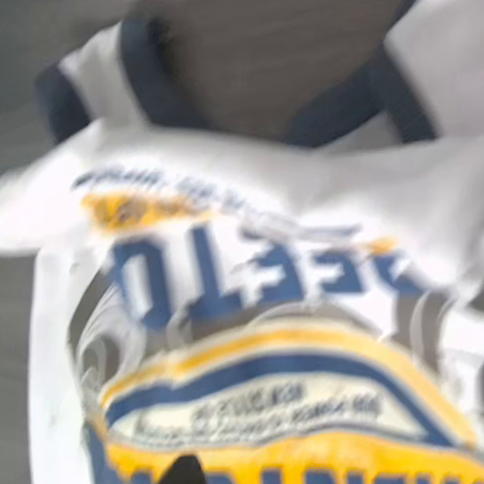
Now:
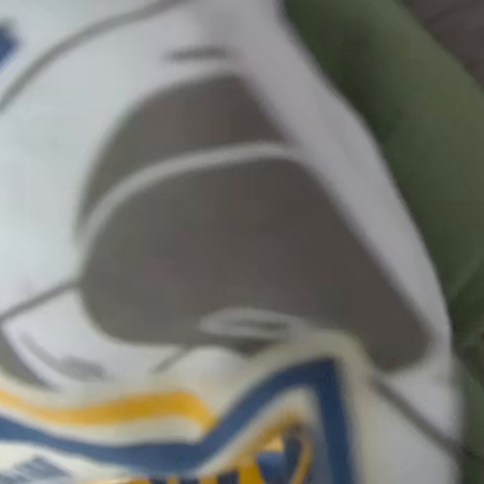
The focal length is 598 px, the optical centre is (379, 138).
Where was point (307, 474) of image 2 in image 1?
moved
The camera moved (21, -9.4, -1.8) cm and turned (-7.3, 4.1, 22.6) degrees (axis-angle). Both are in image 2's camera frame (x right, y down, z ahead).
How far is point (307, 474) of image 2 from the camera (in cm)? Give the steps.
Match in image 1: it moved, so can't triangulate
Depth by eye ~ 6.5 cm
